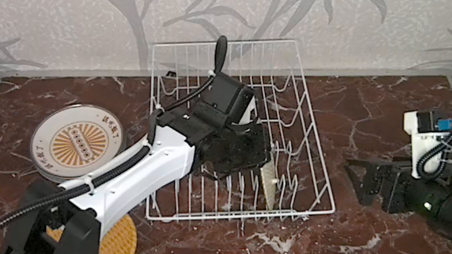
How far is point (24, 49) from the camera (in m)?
1.220
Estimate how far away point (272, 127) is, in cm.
109.7
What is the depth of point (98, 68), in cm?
127.0
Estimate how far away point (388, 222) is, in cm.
98.4
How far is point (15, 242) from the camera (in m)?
0.523
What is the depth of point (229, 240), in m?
0.959
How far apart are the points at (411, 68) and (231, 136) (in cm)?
72.5
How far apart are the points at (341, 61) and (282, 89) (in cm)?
18.6
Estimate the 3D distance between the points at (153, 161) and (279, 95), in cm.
65.4
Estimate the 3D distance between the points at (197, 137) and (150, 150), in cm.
6.9
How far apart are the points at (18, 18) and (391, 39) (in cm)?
88.7
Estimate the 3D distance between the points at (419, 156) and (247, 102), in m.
0.248
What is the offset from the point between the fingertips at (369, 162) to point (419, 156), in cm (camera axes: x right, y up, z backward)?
3.1, 1.8, 11.0
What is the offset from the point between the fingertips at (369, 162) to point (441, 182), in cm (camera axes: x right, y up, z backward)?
5.6, -1.6, 11.8
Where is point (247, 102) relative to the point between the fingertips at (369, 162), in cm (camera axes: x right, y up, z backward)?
-19.4, 9.2, 3.5
